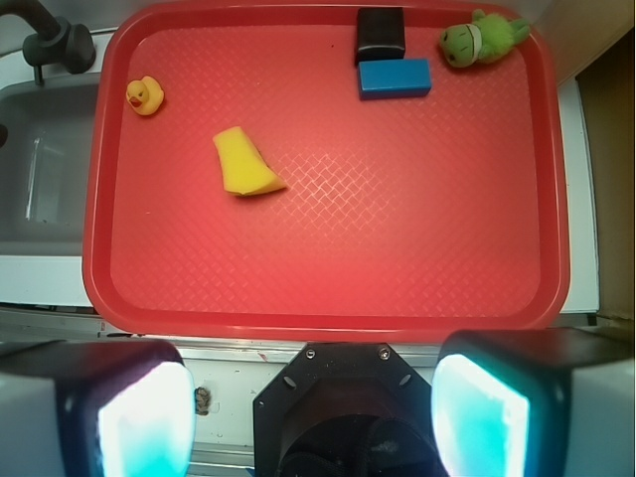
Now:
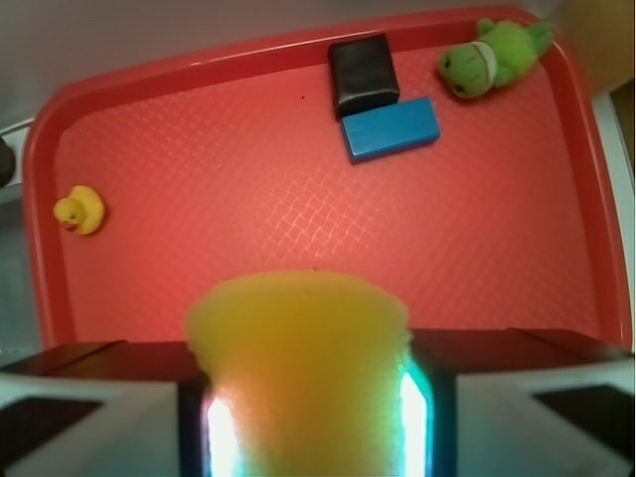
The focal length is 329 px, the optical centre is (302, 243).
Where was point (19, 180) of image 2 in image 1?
[97, 68]
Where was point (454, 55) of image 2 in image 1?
[451, 30]
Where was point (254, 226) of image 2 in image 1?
[276, 132]
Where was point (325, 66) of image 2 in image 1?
[353, 27]
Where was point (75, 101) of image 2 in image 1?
[158, 17]
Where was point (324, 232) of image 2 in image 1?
[329, 145]
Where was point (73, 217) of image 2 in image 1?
[140, 94]
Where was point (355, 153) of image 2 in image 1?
[364, 89]
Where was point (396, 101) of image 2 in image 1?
[401, 57]
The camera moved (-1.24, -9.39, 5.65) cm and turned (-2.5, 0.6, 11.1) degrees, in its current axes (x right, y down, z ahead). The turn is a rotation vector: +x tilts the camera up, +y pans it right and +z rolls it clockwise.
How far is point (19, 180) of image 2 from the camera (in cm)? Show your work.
Match in image 1: (97, 68)
Lens distortion: too large to triangulate
Depth ≈ 24.9 cm
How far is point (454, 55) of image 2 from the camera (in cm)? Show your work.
Match in image 1: (451, 30)
Lens distortion: too large to triangulate
Depth ≈ 20.8 cm
